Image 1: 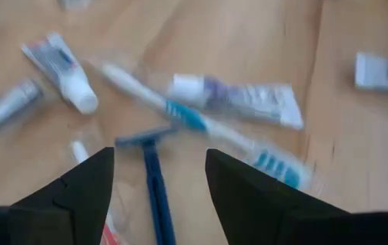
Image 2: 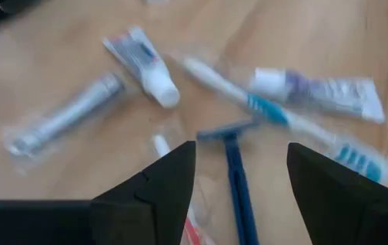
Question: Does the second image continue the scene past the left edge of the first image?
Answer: yes

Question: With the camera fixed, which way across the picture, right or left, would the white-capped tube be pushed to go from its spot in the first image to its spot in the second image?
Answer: right

